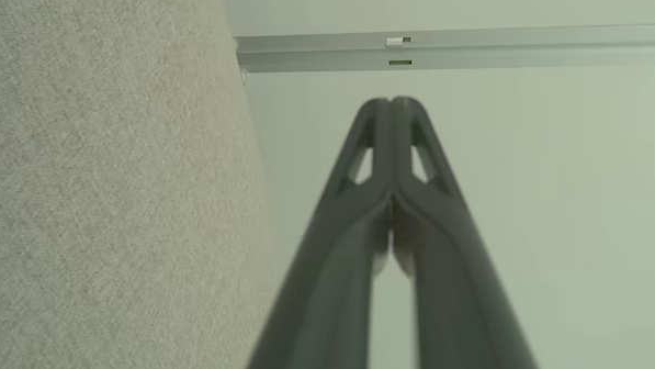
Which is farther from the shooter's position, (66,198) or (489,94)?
(489,94)

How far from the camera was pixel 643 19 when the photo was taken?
1.879ft

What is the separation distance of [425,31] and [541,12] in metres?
0.142

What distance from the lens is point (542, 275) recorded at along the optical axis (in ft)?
3.035

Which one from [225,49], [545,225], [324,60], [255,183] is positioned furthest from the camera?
[545,225]

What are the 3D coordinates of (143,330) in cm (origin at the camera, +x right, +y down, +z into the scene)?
(-8.8, 6.9, 28.1)

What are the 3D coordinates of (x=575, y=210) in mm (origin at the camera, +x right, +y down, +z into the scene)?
(380, 41, 803)

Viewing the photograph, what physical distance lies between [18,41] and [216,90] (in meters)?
0.178

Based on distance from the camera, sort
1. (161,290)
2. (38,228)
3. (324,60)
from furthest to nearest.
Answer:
(324,60) > (161,290) > (38,228)

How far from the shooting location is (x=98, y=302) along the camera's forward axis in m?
0.244

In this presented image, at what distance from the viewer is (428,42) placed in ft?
2.134

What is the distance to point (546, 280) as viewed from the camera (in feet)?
3.062

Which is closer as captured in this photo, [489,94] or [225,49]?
[225,49]

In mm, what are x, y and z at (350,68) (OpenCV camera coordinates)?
(33, -155, 704)

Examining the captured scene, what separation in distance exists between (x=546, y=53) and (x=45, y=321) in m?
0.607

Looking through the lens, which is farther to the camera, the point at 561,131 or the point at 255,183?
the point at 561,131

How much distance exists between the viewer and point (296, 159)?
2.800ft

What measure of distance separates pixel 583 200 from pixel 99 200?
729 millimetres

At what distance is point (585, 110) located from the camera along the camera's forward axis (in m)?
0.680

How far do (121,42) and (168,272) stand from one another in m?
0.125

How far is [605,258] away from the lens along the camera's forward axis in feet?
2.874

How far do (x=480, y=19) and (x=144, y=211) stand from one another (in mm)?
486

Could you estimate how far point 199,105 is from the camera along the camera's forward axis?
1.096ft
